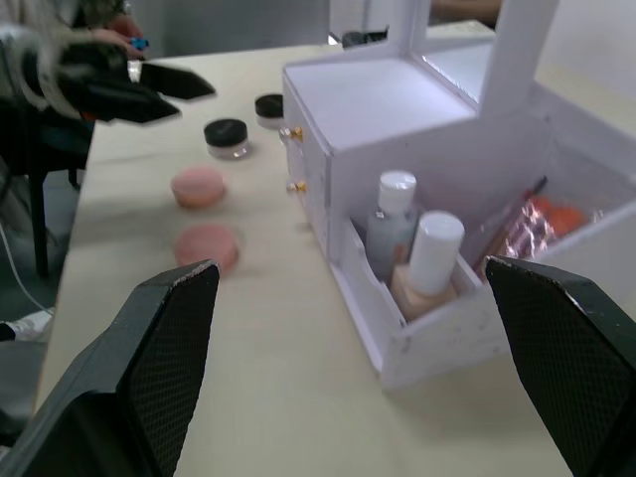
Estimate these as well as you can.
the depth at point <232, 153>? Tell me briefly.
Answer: 47.0 cm from the camera.
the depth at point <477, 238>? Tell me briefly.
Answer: 33.7 cm from the camera.
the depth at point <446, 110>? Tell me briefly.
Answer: 29.4 cm from the camera.
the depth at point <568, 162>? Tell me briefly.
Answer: 29.5 cm from the camera.
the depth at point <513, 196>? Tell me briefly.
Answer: 33.5 cm from the camera.
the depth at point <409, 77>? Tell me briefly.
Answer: 34.8 cm from the camera.
